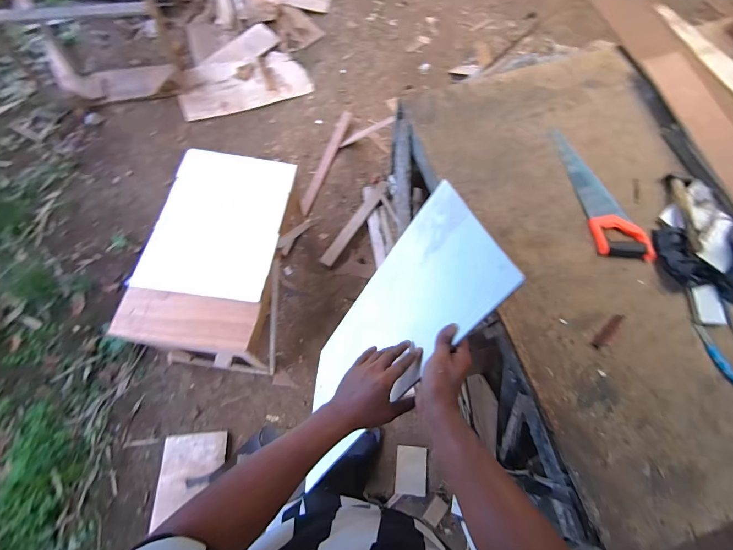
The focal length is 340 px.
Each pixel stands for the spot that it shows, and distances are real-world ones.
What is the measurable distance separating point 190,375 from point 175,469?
36.2cm

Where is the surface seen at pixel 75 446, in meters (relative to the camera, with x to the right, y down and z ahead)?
(-1.172, 0.691, 1.414)

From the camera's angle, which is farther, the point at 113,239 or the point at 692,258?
the point at 113,239

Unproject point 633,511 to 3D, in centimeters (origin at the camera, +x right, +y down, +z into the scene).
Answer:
(53.0, 46.9, 65.2)

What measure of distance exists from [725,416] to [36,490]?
7.084 feet

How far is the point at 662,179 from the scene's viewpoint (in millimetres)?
884

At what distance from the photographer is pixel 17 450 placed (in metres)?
1.39

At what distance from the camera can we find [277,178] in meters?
1.45

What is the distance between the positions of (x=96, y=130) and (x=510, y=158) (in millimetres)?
2297

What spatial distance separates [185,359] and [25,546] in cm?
79.4

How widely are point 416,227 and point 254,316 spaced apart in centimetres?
72.6

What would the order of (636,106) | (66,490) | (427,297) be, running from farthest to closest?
1. (66,490)
2. (636,106)
3. (427,297)

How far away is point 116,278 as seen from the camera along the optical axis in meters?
1.69

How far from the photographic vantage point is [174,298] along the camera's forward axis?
3.850 ft

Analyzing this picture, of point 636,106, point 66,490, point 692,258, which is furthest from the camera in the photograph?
point 66,490

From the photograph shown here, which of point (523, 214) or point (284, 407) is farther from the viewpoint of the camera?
point (284, 407)

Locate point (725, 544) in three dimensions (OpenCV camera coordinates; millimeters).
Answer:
(1385, 1040, 1257)

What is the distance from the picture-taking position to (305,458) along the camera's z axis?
463mm

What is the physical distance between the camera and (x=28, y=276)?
65.08 inches

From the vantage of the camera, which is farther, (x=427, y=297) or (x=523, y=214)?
(x=523, y=214)

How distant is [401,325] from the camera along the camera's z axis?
26.38 inches

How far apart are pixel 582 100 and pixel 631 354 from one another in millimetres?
737

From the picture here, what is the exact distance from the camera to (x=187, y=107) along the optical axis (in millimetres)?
2106
